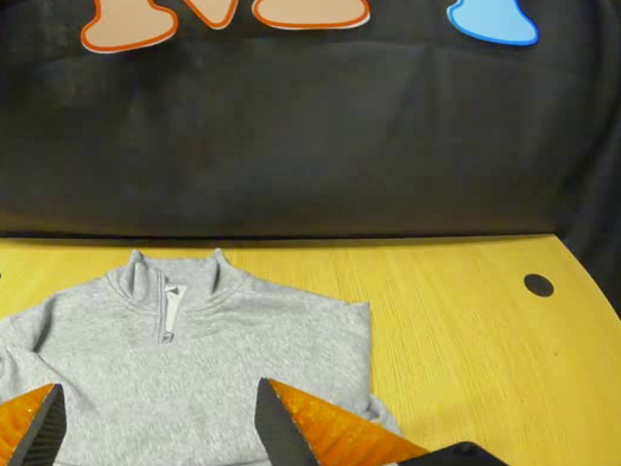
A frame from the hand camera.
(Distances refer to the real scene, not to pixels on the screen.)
the spot at pixel column 160, row 55 to the spot at pixel column 5, row 227 straight line ... 16.2 in
the spot at pixel column 160, row 55/the spot at pixel column 198, row 234 farther from lens ... the spot at pixel column 198, row 234
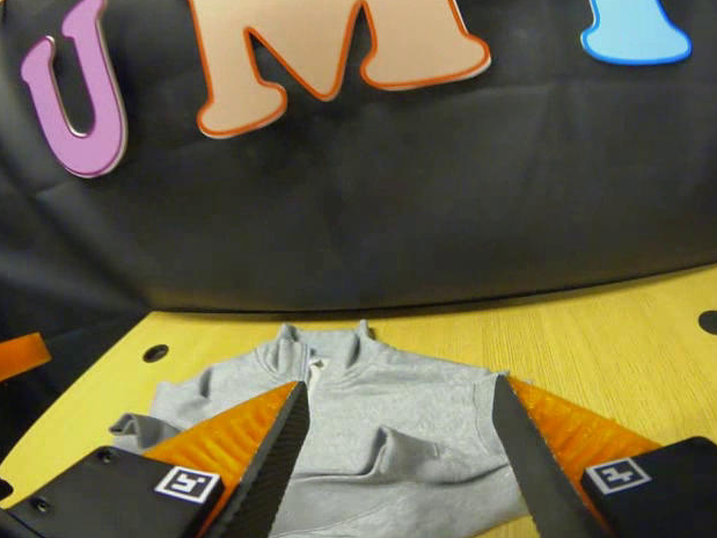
the spot at pixel column 333, row 412 to the spot at pixel column 282, row 241 straight line ... 10.1 in
the spot at pixel column 437, row 190/the spot at pixel column 377, row 412 farther from lens ... the spot at pixel column 437, row 190
